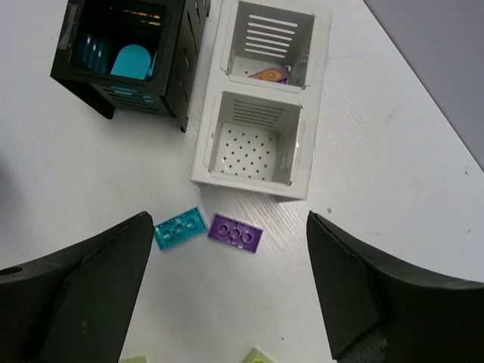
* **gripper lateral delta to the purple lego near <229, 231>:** 1cm to the left
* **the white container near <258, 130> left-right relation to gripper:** right
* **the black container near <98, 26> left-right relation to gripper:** left
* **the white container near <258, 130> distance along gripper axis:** 21cm
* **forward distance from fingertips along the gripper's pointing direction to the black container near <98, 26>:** 24cm
